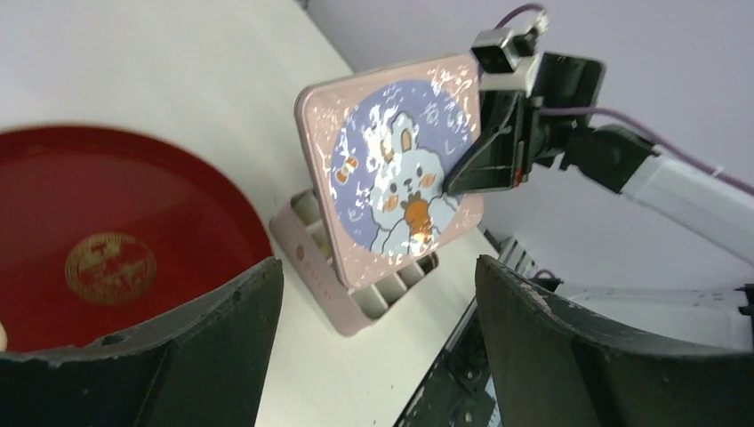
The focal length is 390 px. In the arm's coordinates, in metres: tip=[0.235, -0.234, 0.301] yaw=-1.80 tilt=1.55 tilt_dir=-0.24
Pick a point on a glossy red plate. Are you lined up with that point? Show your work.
Glossy red plate: pixel (132, 230)
Going straight down, the gripper lands at: (192, 405)
Offset right in the picture ~ -0.101 m
Offset up in the picture ~ 0.147 m
Picture right, in the arm's axes = (cos(yaw), sin(yaw)) = (cos(-1.80), sin(-1.80)) = (-0.227, -0.974)
Picture up, in the arm's axes = (-sin(yaw), cos(yaw)) = (0.974, -0.227)
Move = offset right * picture right + offset up * picture up = -0.101 * (-0.227, -0.974) + 0.147 * (0.974, -0.227) = (0.166, 0.065) m
New position = tip + move = (0.235, -0.234) + (0.166, 0.065) = (0.401, -0.169) m
Distance to move = sqrt(0.166**2 + 0.065**2) = 0.178 m
Lined up (within 0.02 m)? 0.178 >= 0.02, so no
